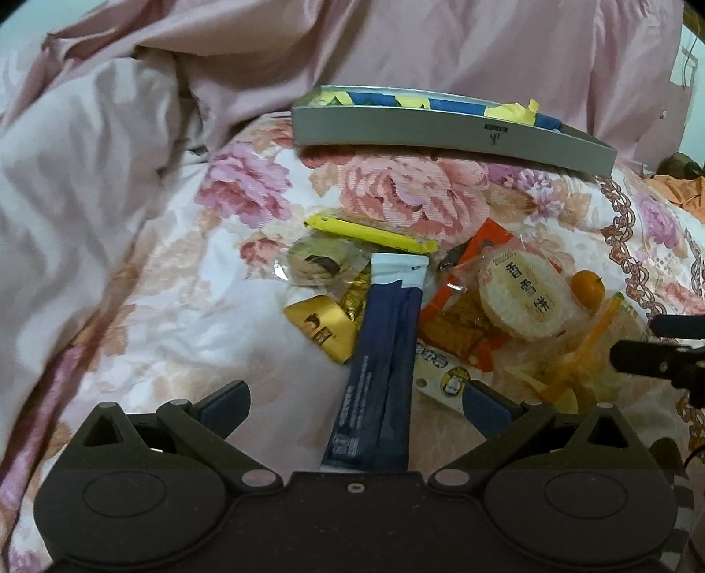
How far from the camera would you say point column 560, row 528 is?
Roughly 1.5 inches

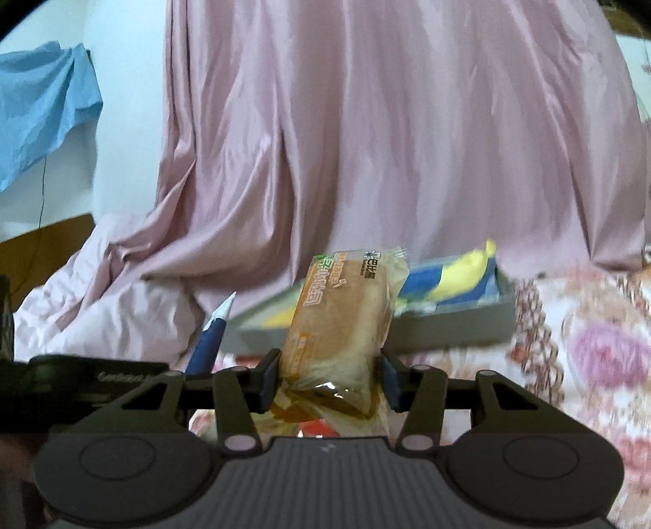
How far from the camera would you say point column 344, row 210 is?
Roughly 23.8 inches

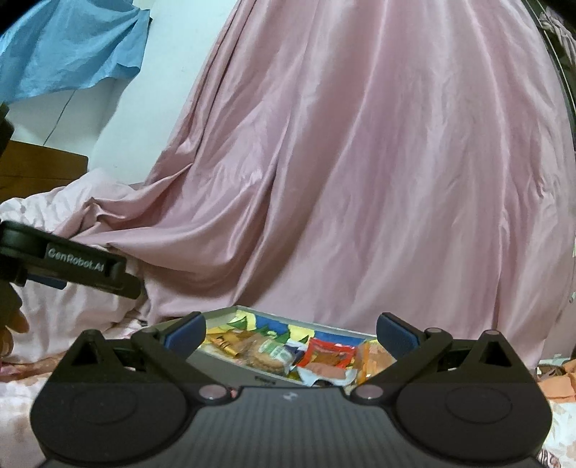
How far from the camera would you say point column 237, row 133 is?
Roughly 23.4 inches

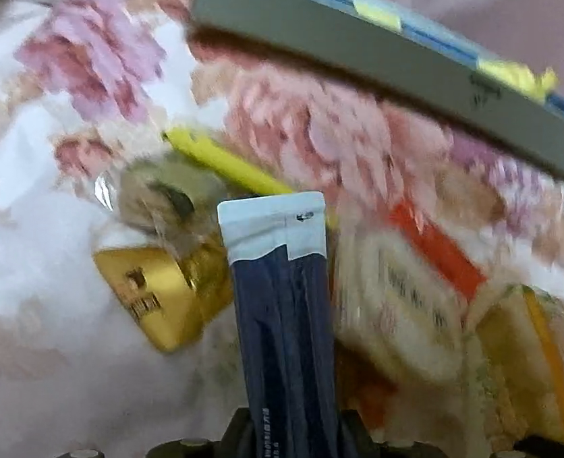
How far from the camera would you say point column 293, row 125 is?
Roughly 12.5 inches

